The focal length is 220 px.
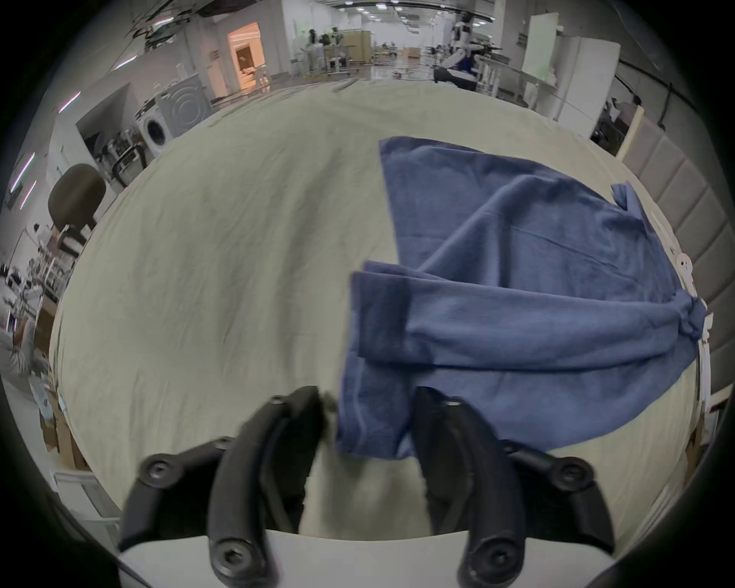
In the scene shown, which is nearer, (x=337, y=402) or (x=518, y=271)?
(x=337, y=402)

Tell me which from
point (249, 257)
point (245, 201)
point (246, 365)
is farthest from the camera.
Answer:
point (245, 201)

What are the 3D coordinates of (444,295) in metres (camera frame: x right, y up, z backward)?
(0.054, 0.000, -0.149)

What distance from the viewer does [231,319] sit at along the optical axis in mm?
130

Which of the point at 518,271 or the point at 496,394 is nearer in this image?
the point at 496,394

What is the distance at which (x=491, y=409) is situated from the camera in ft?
0.41

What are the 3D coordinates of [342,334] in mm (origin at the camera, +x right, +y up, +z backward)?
(-14, -23, -123)

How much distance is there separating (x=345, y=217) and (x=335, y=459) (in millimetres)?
166

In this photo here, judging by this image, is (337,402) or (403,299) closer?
(337,402)

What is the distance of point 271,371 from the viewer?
0.375 feet

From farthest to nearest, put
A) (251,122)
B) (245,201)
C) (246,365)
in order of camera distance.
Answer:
(251,122) > (245,201) > (246,365)

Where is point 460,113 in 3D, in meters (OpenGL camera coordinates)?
(0.184, 0.361, -0.309)

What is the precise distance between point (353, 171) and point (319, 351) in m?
0.17

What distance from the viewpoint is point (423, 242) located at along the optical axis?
147 millimetres

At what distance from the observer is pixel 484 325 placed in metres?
0.14

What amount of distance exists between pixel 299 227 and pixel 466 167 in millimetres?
173

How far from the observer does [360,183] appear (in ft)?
0.61

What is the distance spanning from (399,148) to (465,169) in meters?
0.07

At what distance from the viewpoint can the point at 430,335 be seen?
0.14 meters

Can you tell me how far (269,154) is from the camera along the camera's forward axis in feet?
0.77

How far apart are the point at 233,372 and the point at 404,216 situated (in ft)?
0.53

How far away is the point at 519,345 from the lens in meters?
0.13

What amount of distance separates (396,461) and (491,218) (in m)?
0.18
